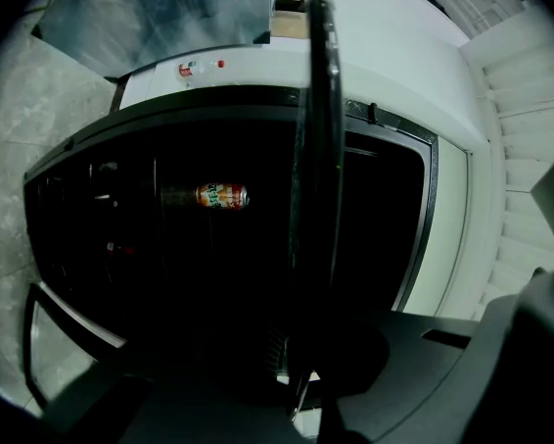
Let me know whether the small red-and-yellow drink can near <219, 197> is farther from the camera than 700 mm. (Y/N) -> N
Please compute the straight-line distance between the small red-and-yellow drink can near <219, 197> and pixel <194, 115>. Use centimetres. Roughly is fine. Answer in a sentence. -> The small red-and-yellow drink can near <219, 197> and pixel <194, 115> sit about 21 cm from each other.
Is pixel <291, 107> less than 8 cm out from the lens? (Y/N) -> N
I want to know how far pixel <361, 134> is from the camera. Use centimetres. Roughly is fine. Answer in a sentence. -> Measured from the camera, pixel <361, 134> is 11 cm away.
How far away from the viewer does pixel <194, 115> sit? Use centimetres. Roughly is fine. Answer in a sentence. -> From the viewpoint of this photo, pixel <194, 115> is 10 cm away.
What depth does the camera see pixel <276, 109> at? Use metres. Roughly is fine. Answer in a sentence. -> The depth of pixel <276, 109> is 0.10 m.
